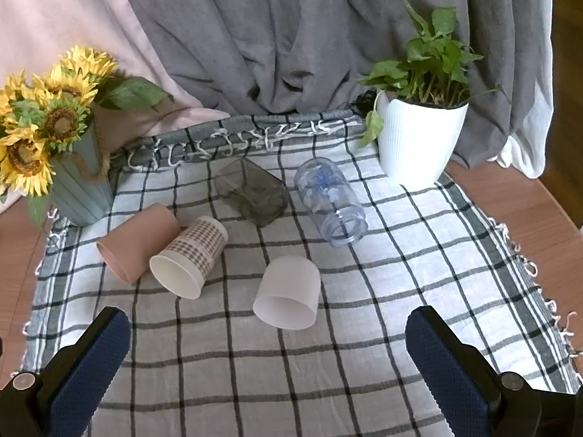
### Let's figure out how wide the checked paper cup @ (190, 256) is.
5.9 cm

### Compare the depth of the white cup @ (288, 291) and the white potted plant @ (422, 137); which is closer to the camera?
the white cup

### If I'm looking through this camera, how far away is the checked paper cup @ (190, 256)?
38.4 cm

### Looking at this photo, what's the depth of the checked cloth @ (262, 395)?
31.8 cm

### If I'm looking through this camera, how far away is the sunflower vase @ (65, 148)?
34.8 cm

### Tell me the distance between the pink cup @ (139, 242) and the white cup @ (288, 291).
20.9 cm

